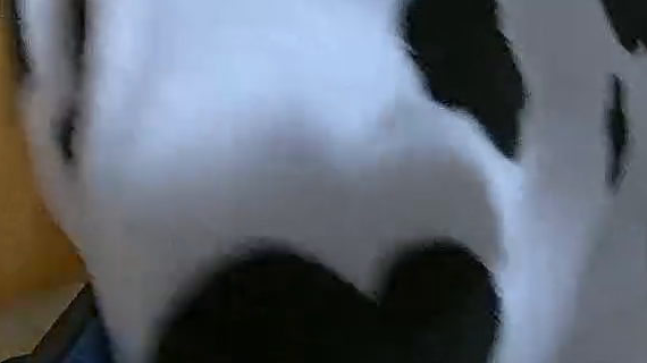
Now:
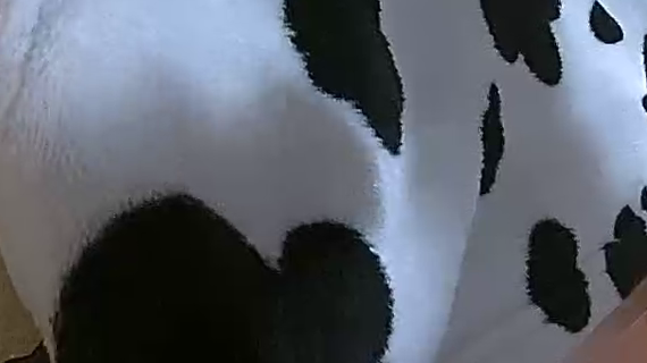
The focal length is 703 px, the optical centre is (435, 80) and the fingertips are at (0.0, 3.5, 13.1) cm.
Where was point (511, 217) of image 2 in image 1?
[635, 212]
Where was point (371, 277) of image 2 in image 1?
[480, 292]
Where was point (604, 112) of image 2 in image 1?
out of view
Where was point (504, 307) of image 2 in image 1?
[628, 302]
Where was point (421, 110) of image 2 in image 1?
[546, 111]
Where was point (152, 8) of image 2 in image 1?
[255, 44]
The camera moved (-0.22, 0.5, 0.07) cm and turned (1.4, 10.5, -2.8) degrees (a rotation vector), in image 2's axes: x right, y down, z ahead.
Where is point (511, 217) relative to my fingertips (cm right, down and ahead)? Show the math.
Same point in image 1: (635, 212)
Lens distortion: too large to triangulate
Depth: about 20.5 cm
Right of the camera = (x - centre x) * depth / focal length = (511 - 435) * 20.5 / 703 = 2.2 cm
Down from the camera = (y - centre y) * depth / focal length = (217 - 80) * 20.5 / 703 = 4.0 cm
From the fingertips = (right, down, depth) - fingertips = (2.2, 4.0, 20.5) - (0.0, 3.5, 13.1) = (2.2, 0.5, 7.4) cm
Between the fingers? no
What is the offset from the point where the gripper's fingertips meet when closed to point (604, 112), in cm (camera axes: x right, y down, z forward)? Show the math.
Same point in image 1: out of view, so can't triangulate
Depth: about 29.6 cm
Right of the camera = (x - centre x) * depth / focal length = (604 - 435) * 29.6 / 703 = 7.1 cm
Down from the camera = (y - centre y) * depth / focal length = (112 - 80) * 29.6 / 703 = 1.3 cm
From the fingertips = (right, down, depth) - fingertips = (7.1, 1.3, 29.6) - (0.0, 3.5, 13.1) = (7.1, -2.2, 16.5) cm
Between the fingers? no
